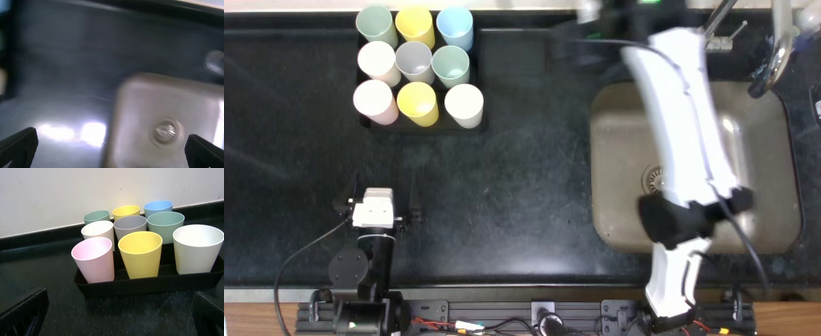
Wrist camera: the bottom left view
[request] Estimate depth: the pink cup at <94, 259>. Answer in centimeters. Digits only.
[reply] 25.3
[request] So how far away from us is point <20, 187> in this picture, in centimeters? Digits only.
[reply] 48.0
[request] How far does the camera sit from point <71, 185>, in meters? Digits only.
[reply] 0.472
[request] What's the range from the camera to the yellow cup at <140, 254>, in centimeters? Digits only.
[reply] 24.1
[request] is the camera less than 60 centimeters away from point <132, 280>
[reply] yes
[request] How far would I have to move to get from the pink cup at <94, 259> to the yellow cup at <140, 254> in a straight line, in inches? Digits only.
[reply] 3.0
